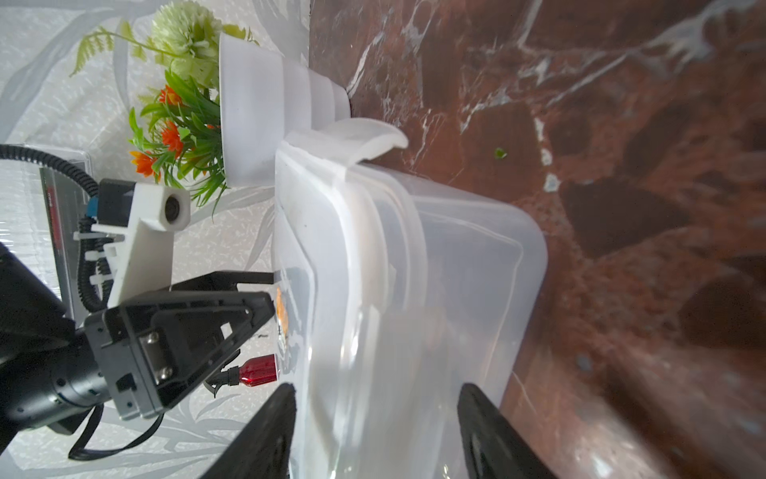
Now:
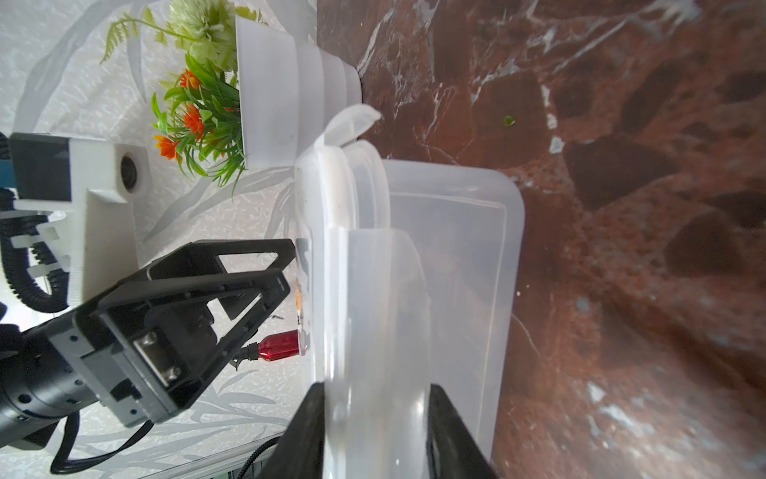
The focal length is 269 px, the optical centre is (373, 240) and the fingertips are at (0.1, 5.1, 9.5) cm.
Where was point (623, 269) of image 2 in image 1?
[630, 328]
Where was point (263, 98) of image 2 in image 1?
[246, 118]
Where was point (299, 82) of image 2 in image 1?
[285, 103]
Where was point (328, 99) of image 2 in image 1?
[315, 121]
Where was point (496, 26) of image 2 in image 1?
[485, 54]
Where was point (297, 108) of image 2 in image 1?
[282, 129]
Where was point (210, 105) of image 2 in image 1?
[190, 123]
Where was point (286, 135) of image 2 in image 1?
[269, 155]
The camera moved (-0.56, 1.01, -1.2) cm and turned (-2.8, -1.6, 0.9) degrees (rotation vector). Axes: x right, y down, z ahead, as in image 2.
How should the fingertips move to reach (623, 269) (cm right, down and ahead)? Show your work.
In image 1: (630, 328)
Lens distortion: small
Without the rotation = (630, 328) rotated by (2.8, 1.6, -0.9) degrees = (642, 312)
Disparity in y = 312 - 269 = 43 px
Pixels from centre = 312 - 240 = 72 px
Depth = (focal length * move down - pixels from centre * move ahead) / disparity = (269 * 1.01 - 72 * (-1.2)) / 43 = (271.69 - (-86.4)) / 43 = 358.09 / 43 = 8.3 cm
Right of the camera = (x - centre x) * depth / focal length = (623 - 373) * 8.3 / 269 = 7.7 cm
Down from the camera = (y - centre y) * depth / focal length = (269 - 240) * 8.3 / 269 = 0.9 cm
Offset = (right, down, depth) - fingertips = (7.7, 0.9, 8.3) - (0.1, 5.1, 9.5) = (7.6, -4.2, -1.2) cm
Between the fingers? no
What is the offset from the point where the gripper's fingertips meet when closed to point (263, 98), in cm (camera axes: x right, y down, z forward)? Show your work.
In image 1: (246, 118)
Lens distortion: small
Without the rotation = (246, 118) rotated by (2.8, 1.6, -0.9) degrees = (250, 105)
Disparity in x = 250 - 263 = -13 px
Pixels from centre = 250 - 373 = -123 px
Depth = (focal length * move right - pixels from centre * move ahead) / disparity = (269 * (-0.56) - (-123) * (-1.2)) / (-13) = (-150.64 - 147.6) / (-13) = -298.24 / (-13) = 22.9 cm
Right of the camera ≈ -9.4 cm
Down from the camera ≈ -11.3 cm
Offset = (right, down, depth) - fingertips = (-9.4, -11.3, 22.9) - (0.1, 5.1, 9.5) = (-9.5, -16.4, 13.4) cm
Between the fingers? no
